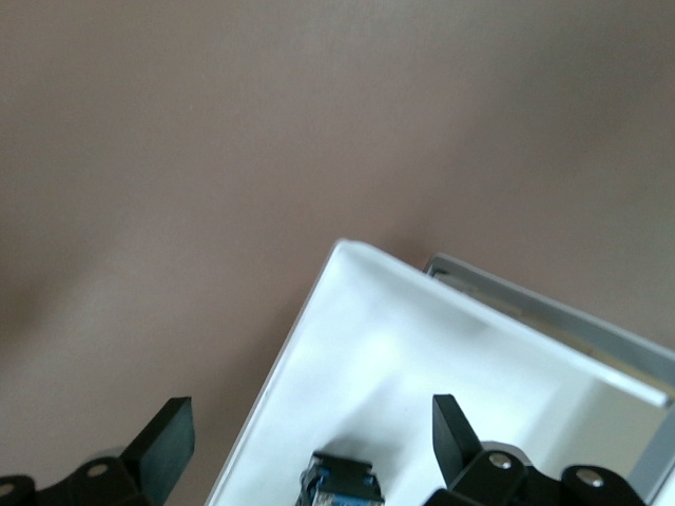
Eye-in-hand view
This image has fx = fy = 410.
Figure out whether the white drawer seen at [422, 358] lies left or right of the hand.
Right.
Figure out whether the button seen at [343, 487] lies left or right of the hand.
Right.
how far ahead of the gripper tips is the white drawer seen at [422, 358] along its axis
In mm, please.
Around 45 mm.
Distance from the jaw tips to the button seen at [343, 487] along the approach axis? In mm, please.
Around 26 mm.
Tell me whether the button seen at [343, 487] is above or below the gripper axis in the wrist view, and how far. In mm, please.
57 mm down.
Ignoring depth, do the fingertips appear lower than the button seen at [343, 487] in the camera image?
No.
